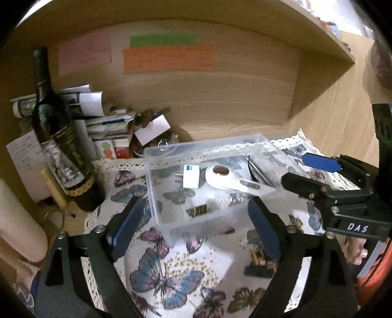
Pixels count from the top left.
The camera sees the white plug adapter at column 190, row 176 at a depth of 0.264 m.
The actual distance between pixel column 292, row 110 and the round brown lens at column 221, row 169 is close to 0.391 m.
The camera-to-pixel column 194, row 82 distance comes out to 0.332 m.
